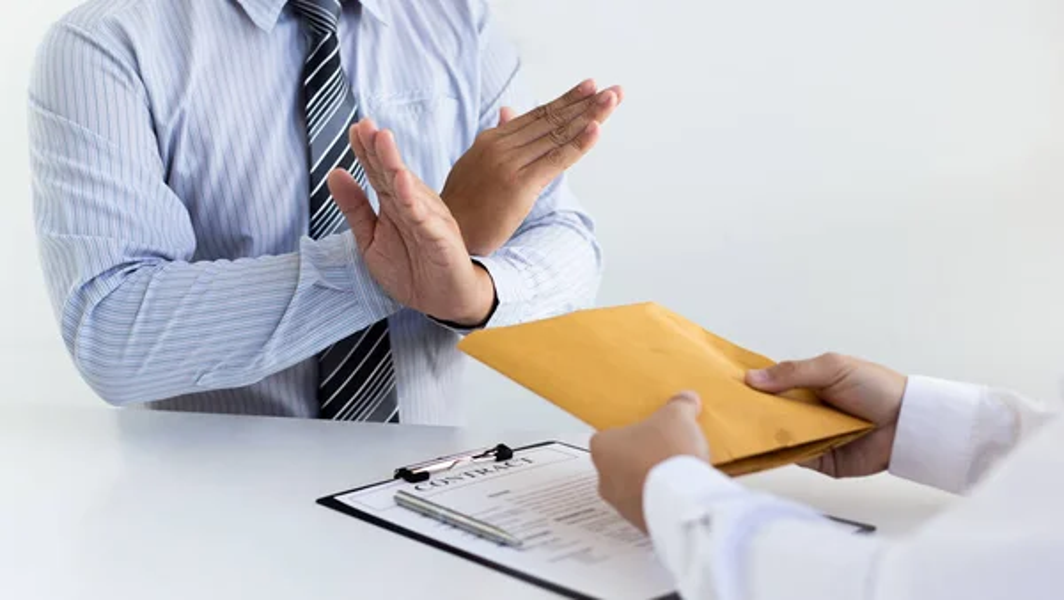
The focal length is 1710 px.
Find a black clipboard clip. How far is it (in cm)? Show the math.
Position in the image: (453, 462)
Endpoints: (394, 476), (511, 450)
Size in pixels = sqrt((511 - 394)**2 + (476 - 450)**2) = 120 px
Actual size ~ 9.5 cm
Depth = focal length * actual size / size in pixels = 1710 * 9.5 / 120 = 135.4 cm
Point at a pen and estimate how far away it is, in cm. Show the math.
Position in the image: (456, 519)
Endpoints: (396, 496), (522, 544)
Size in pixels = sqrt((522 - 396)**2 + (544 - 496)**2) = 135 px
Actual size ~ 9.9 cm
Depth = focal length * actual size / size in pixels = 1710 * 9.9 / 135 = 125.4 cm
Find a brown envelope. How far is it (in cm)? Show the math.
Position in the image: (655, 371)
Endpoints: (474, 332), (871, 428)
Size in pixels = sqrt((871 - 474)**2 + (428 - 332)**2) = 408 px
Actual size ~ 30.1 cm
Depth = focal length * actual size / size in pixels = 1710 * 30.1 / 408 = 126.2 cm
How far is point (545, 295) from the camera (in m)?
1.78
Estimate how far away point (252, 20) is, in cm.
178.6
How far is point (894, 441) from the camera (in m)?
1.32
